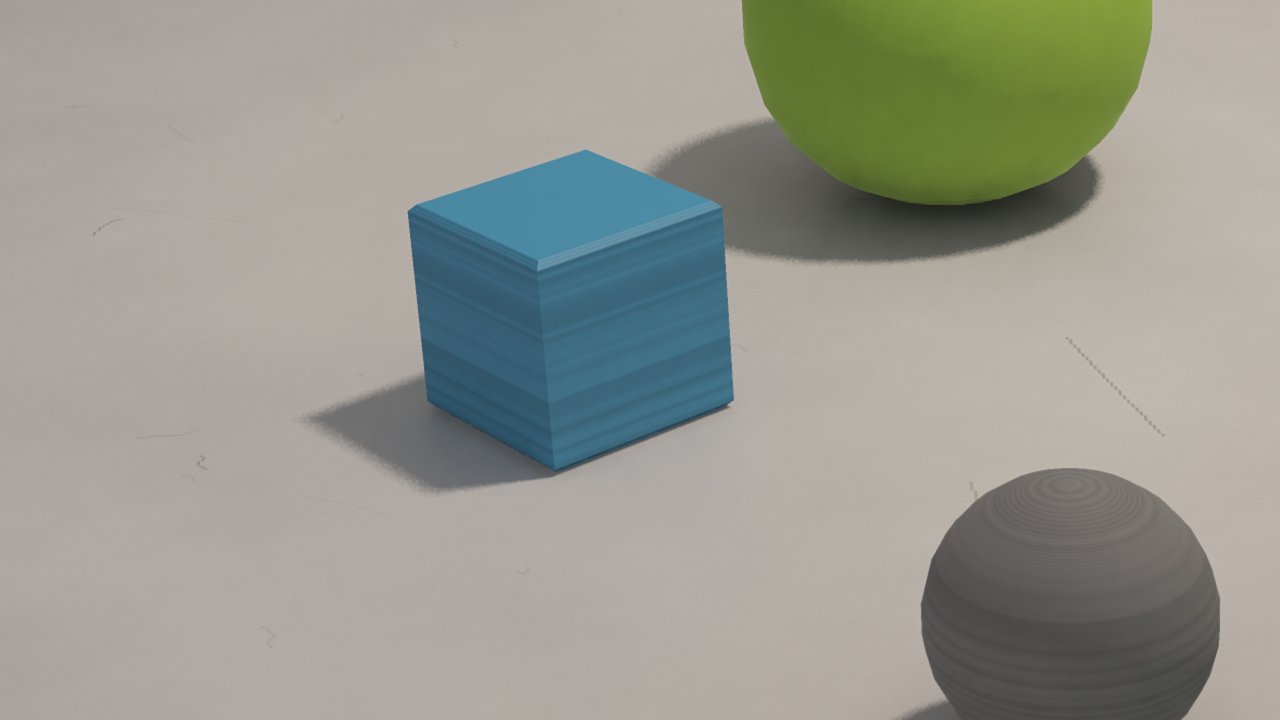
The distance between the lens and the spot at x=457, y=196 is 557 mm.
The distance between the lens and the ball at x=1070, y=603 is 421 mm.
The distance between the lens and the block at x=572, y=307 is 533 mm.
